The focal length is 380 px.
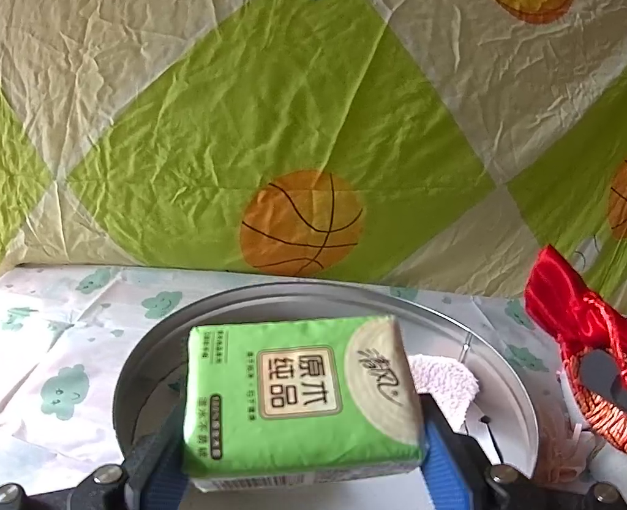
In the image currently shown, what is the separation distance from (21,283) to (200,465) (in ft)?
1.668

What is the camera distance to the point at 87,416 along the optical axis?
22.8 centimetres

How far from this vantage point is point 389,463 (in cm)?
8.5

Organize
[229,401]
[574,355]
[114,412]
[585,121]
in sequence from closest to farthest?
1. [229,401]
2. [574,355]
3. [114,412]
4. [585,121]

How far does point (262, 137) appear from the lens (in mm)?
399

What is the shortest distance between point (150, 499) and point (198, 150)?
390 millimetres

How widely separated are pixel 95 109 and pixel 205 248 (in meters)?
0.226

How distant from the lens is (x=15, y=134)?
0.359 meters

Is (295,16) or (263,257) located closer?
(295,16)

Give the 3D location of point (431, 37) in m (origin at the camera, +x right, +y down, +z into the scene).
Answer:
(0.134, -0.255, 0.365)

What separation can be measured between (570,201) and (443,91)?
274 millimetres

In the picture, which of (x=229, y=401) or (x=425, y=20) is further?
(x=425, y=20)

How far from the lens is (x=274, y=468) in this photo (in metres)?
0.082

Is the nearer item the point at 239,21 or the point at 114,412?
the point at 114,412

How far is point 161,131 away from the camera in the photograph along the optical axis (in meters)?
0.387

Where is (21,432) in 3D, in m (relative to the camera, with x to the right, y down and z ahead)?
(-0.220, 0.124, 0.192)

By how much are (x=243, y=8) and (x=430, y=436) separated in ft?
1.388

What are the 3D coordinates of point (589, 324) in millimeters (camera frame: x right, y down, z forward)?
(119, 25, 127)

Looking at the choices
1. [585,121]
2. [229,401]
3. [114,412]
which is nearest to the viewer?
[229,401]

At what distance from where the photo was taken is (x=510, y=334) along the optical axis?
1.376 feet

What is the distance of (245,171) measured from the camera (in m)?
0.413

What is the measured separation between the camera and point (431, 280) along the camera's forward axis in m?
0.513

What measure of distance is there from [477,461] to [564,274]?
0.101 m
